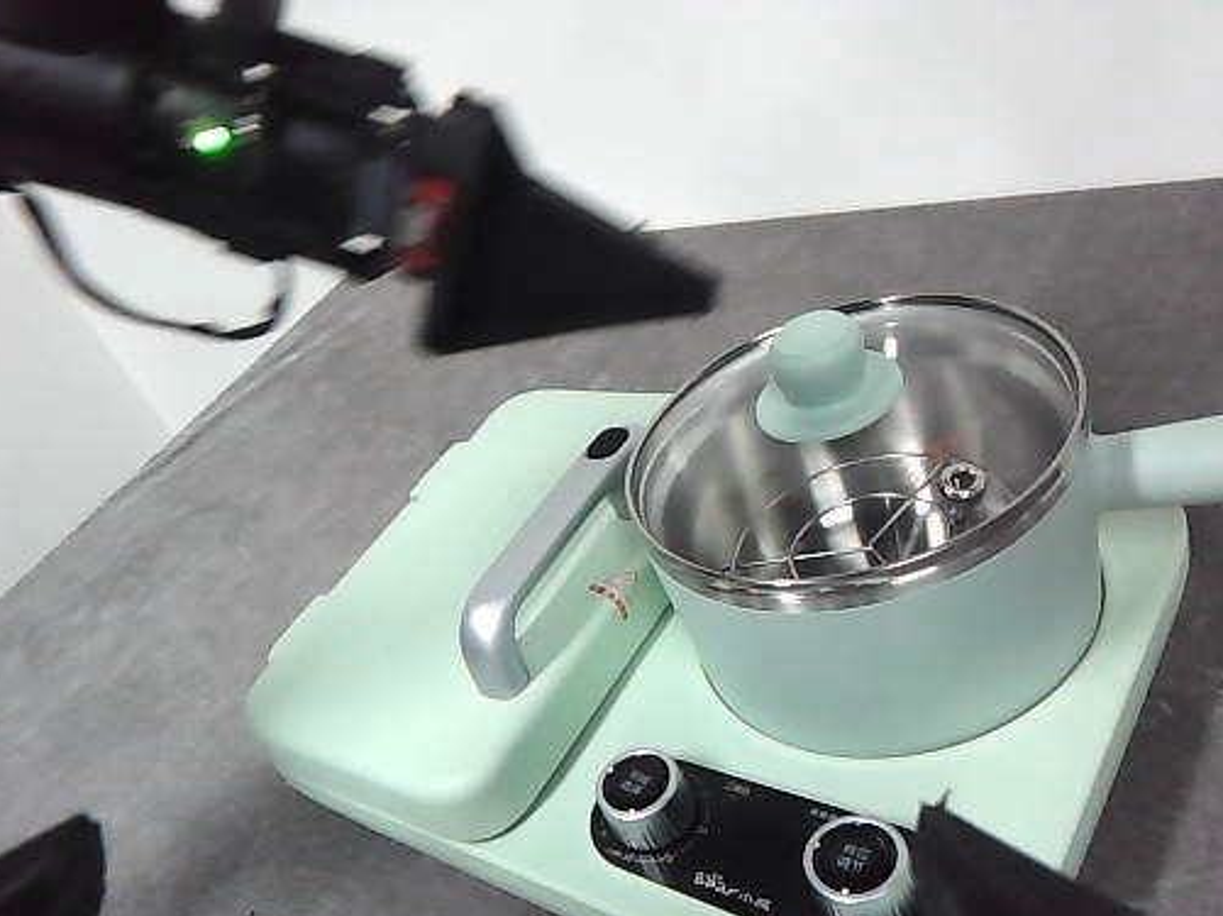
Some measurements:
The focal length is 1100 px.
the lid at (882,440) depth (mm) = 380
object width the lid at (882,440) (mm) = 98
